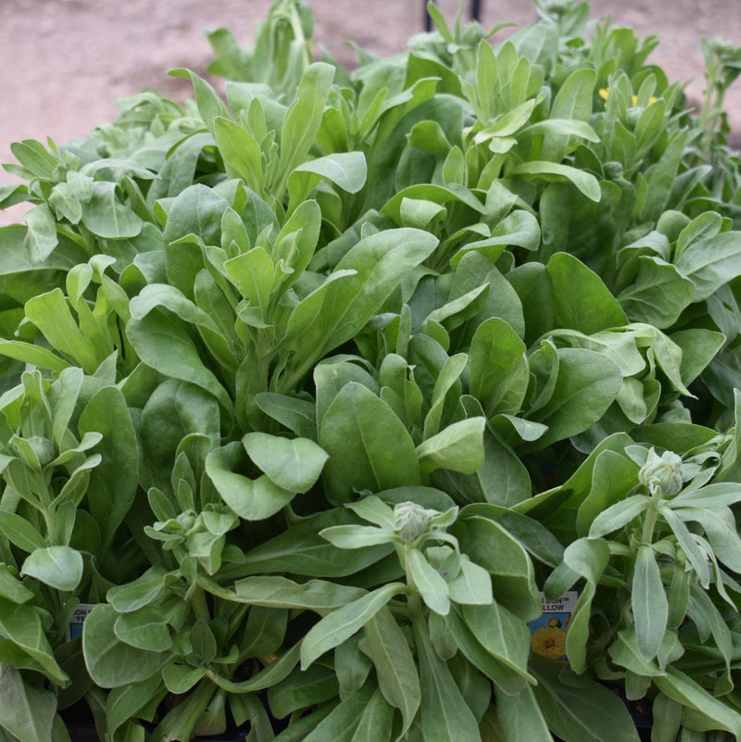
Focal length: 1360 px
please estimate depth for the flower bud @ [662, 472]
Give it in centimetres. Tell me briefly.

Maybe 65.3 cm.

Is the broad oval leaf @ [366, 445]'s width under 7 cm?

Yes.

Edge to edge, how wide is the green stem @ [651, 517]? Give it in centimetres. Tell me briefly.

0.6 cm, roughly.

